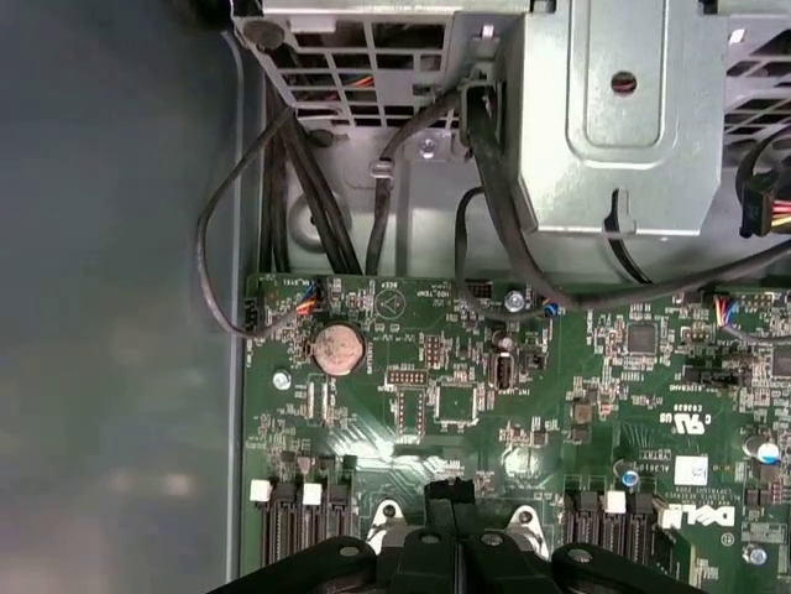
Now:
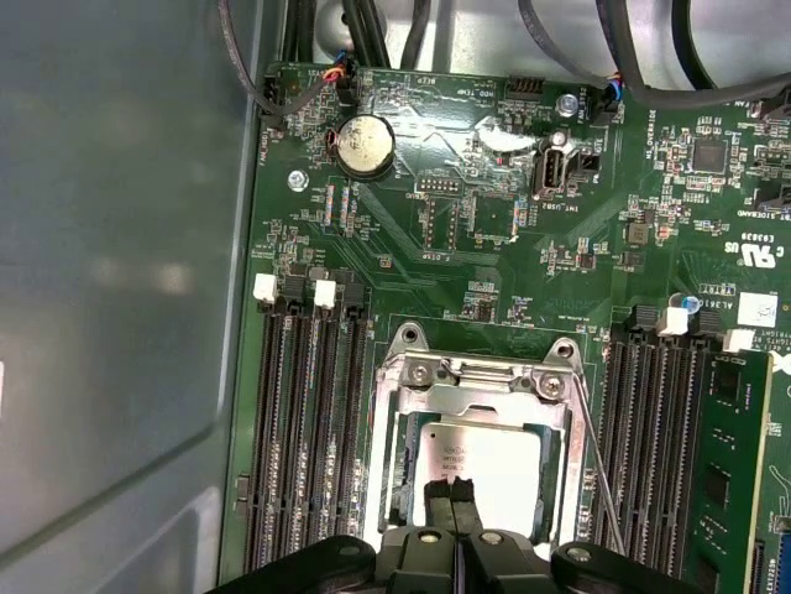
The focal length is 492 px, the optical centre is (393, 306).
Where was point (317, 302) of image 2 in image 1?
[305, 500]
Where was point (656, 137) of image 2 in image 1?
[595, 325]
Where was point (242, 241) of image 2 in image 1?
[237, 440]
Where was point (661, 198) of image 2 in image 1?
[602, 378]
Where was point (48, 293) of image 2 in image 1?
out of view
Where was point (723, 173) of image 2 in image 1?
[655, 353]
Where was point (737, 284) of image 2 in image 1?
[672, 449]
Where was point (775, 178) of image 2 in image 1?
[700, 356]
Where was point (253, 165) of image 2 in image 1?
[241, 369]
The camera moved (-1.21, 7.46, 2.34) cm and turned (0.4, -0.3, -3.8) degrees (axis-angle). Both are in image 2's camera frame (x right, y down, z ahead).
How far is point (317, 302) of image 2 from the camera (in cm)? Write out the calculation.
Match in image 1: (305, 500)
Lens distortion: small
With the camera's turn undone = (305, 500) rotated by (-0.4, 0.3, 3.8) degrees = (295, 498)
Shift in y = 498 − 302 = 196 px
Pixels from centre = 498 − 306 = 192 px
Depth = (focal length × move down − pixels from centre × move ahead) / shift = (492 × 7.46 − 192 × 2.34) / 196 = (3670.32 − 449.28) / 196 = 3221.04 / 196 = 16.4 cm
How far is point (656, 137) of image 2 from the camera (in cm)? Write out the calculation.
Match in image 1: (595, 325)
Lens distortion: small
With the camera's turn undone = (595, 325) rotated by (-0.4, 0.3, 3.8) degrees = (596, 342)
Shift in y = 342 − 137 = 205 px
Pixels from centre = 342 − 306 = 36 px
Depth = (focal length × move down − pixels from centre × move ahead) / shift = (492 × 7.46 − 36 × 2.34) / 205 = (3670.32 − 84.24) / 205 = 3586.08 / 205 = 17.5 cm
